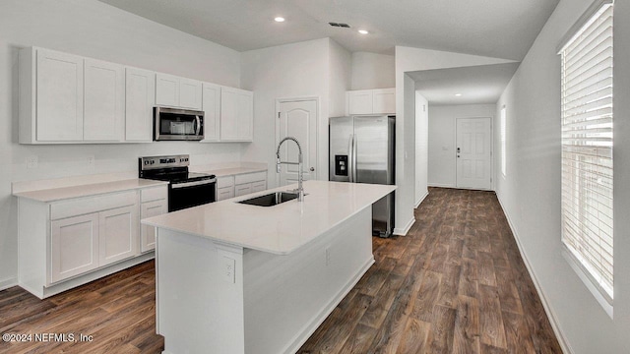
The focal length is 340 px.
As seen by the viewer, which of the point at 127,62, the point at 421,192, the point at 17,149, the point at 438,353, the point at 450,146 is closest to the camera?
the point at 438,353

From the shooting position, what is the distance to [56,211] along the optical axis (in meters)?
2.89

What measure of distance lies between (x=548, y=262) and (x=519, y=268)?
3.30ft

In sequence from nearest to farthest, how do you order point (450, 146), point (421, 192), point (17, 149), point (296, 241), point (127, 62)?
1. point (296, 241)
2. point (17, 149)
3. point (127, 62)
4. point (421, 192)
5. point (450, 146)

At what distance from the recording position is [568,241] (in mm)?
2205

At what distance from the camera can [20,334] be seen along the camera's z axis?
2359 mm

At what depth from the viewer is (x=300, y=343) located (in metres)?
2.22

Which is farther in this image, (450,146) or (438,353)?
(450,146)

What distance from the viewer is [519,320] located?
256 centimetres

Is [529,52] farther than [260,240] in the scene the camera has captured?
Yes

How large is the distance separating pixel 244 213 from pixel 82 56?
254cm

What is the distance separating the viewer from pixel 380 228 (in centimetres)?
488

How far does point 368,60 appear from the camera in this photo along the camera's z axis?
5.71 metres

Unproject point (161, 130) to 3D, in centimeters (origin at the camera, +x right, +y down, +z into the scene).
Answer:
(-183, -56, 404)

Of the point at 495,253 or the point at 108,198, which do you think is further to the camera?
the point at 495,253

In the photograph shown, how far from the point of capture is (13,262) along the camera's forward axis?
3.16 meters

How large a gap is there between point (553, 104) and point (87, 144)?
14.1ft

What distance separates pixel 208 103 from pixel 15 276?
2.84 meters

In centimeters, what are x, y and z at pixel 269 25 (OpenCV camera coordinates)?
(-60, -200, 444)

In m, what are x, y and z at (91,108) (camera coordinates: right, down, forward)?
(-2.22, -0.68, 3.34)

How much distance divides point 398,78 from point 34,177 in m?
4.41

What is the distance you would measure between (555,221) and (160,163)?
424cm

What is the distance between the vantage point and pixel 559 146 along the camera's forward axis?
7.80ft
